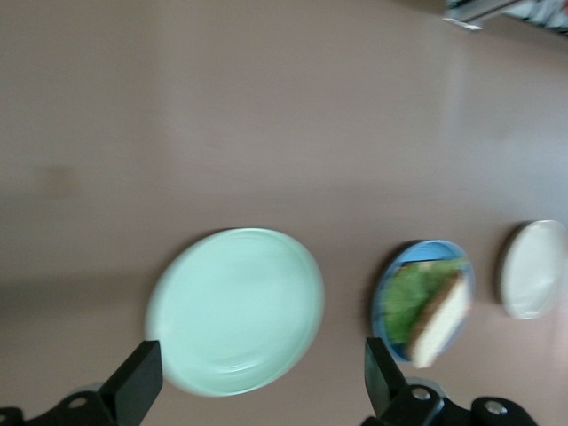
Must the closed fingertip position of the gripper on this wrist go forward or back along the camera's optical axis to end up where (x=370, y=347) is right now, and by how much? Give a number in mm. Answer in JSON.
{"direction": "back", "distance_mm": 25}

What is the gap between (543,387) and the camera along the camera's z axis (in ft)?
2.54

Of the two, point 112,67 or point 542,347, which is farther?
point 542,347

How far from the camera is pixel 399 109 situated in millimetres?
485

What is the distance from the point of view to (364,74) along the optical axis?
45.1 centimetres

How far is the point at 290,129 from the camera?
1.362ft

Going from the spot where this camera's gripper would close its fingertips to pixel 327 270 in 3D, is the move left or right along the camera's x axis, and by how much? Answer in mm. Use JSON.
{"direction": "right", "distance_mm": 65}

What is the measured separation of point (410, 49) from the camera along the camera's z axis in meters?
0.48

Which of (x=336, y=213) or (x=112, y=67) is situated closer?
(x=112, y=67)

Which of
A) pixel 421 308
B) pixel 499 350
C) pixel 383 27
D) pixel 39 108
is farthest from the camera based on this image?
pixel 499 350

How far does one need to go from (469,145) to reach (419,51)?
177mm

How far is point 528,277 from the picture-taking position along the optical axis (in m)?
0.68

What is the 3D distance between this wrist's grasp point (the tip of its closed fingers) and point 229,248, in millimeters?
233

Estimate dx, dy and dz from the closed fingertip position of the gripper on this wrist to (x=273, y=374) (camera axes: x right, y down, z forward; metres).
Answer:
(-0.006, 0.135, 0.264)

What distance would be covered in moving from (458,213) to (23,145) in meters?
0.59

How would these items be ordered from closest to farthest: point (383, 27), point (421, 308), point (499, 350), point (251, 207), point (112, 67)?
point (112, 67)
point (251, 207)
point (383, 27)
point (421, 308)
point (499, 350)

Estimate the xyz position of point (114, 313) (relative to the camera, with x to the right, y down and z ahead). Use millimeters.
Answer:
(-179, 101, 356)

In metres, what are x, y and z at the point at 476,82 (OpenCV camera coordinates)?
(0.302, -0.216, 0.545)

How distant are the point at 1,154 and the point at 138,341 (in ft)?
0.72

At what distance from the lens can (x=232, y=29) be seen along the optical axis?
37.0 centimetres

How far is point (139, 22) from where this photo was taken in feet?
1.08

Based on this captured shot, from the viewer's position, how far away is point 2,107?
293mm

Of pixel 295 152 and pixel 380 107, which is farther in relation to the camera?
pixel 380 107

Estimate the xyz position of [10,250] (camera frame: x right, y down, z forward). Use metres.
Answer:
(-0.251, 0.031, 0.309)

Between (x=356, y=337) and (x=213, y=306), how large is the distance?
232 millimetres

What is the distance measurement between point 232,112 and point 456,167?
1.235 ft

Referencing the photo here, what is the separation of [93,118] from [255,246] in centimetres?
21.0
